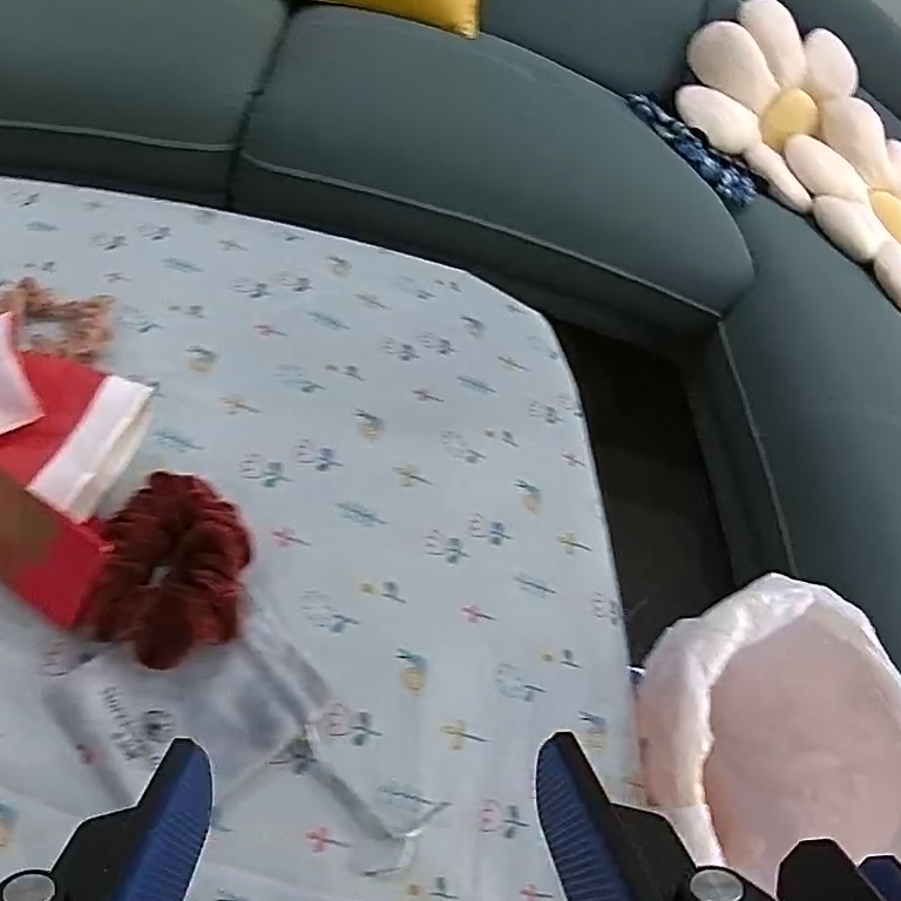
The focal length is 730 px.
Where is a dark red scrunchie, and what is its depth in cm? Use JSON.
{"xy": [168, 594], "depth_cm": 27.9}
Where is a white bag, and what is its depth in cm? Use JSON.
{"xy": [774, 716], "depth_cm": 48.5}
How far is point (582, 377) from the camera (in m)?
1.23
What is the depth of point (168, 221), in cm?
43.5
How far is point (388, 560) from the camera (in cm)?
35.7
